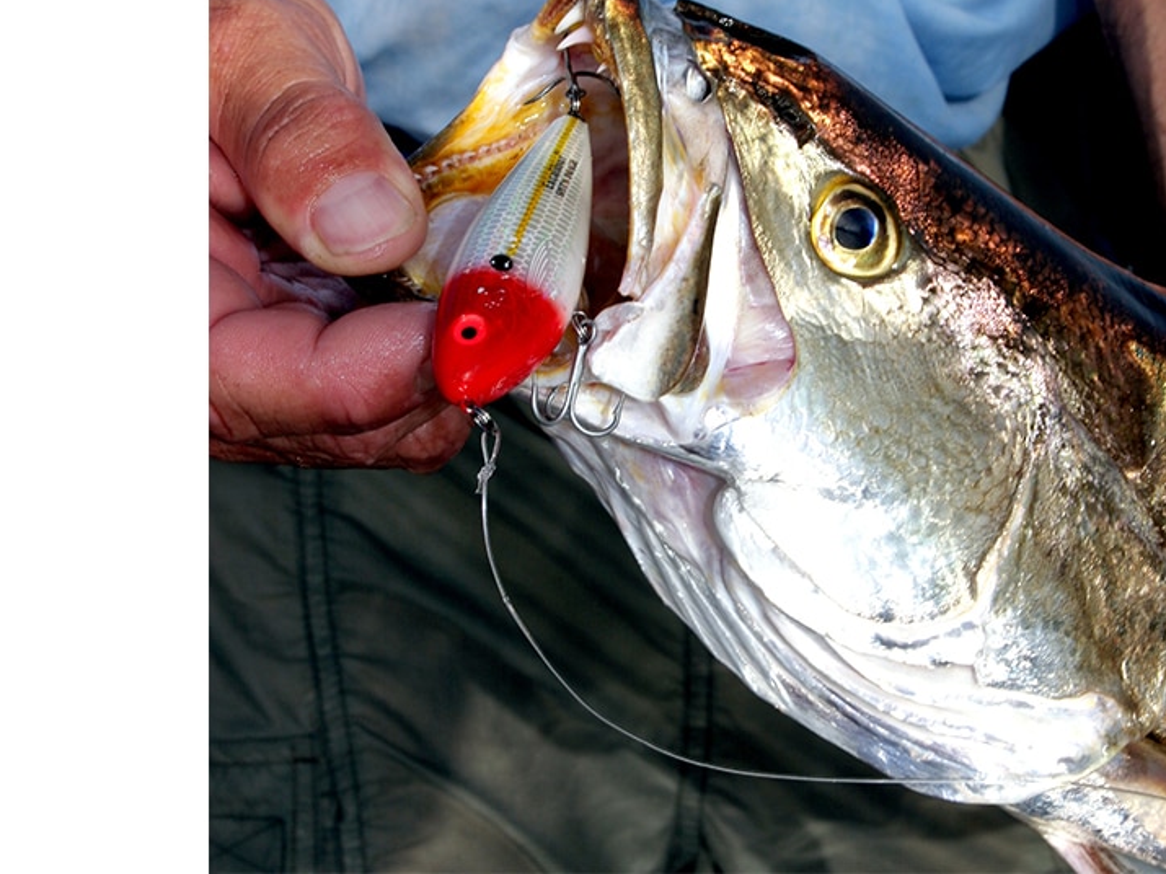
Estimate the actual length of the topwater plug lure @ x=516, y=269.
Approximately 6.7 centimeters.

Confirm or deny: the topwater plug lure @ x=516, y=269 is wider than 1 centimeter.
Yes.

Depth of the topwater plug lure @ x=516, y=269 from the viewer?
Approximately 32.8 centimeters.

